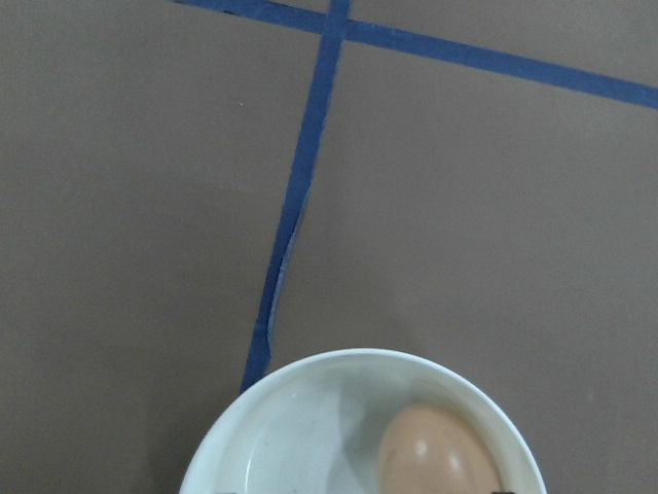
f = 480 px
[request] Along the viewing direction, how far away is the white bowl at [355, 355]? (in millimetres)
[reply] 158 millimetres
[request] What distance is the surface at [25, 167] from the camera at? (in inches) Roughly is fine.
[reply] 8 inches
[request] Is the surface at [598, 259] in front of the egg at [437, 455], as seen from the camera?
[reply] no
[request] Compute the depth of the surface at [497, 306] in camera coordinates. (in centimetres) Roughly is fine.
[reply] 21 centimetres
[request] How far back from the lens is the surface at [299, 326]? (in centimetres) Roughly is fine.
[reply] 20 centimetres
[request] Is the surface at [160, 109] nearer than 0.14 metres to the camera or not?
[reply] no
